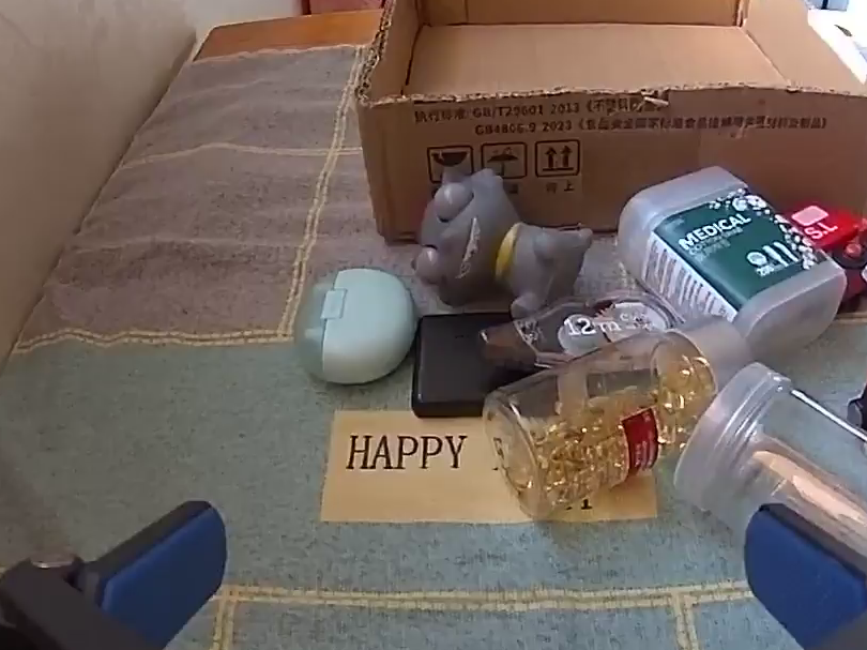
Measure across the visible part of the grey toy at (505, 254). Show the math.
Real size ~ 7.0 cm
Edges: (425, 214), (571, 287)
Apparent size = sqrt((571 - 425)**2 + (287 - 214)**2) = 163 px
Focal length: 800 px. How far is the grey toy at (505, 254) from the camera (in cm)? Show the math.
Distance = focal length * real size / apparent size = 800 * 7.0 / 163 = 34.4 cm
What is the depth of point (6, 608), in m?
0.08
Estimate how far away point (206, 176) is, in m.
0.43
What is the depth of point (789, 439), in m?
0.25
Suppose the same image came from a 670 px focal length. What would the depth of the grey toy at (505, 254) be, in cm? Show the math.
Distance = focal length * real size / apparent size = 670 * 7.0 / 163 = 28.8 cm
